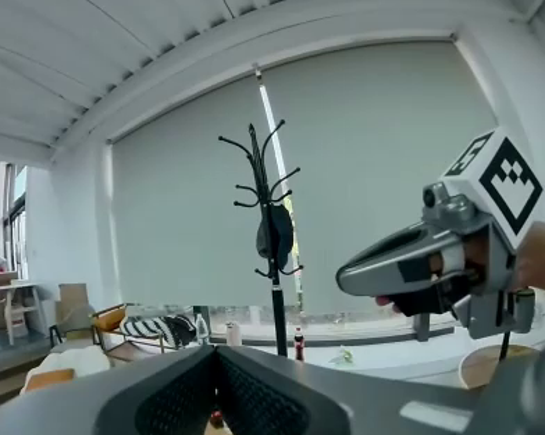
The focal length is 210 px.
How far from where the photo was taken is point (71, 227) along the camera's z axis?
5.700 ft

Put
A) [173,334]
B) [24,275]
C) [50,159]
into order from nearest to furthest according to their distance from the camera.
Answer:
[173,334] → [50,159] → [24,275]

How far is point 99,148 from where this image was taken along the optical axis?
5.980ft

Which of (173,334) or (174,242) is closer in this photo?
(173,334)

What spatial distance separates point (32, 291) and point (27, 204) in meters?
1.829

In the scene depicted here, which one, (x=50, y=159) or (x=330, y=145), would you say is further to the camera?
(x=50, y=159)

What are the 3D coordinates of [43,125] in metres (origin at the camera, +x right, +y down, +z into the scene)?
(-2.599, -1.256, 1.518)

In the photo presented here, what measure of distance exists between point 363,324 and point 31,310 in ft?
12.413

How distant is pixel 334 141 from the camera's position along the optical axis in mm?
1500

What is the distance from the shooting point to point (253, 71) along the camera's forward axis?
1647 millimetres

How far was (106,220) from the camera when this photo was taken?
1755 mm

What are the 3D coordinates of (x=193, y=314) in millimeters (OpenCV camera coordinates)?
(-654, 842, 1592)

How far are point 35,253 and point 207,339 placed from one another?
130.55 inches

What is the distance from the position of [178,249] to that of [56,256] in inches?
78.86

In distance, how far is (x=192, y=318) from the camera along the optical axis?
1583 mm

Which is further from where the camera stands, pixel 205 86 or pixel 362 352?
pixel 205 86

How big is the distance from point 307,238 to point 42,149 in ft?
11.587

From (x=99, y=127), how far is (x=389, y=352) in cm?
336.5

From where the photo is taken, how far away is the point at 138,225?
174.7 cm

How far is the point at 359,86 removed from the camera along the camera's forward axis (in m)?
1.505

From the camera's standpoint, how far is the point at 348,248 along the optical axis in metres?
1.406

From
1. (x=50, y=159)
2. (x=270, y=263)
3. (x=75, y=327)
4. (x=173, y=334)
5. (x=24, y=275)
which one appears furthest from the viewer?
(x=24, y=275)

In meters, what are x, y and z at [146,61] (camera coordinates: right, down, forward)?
(-1.049, -1.495, 1.511)
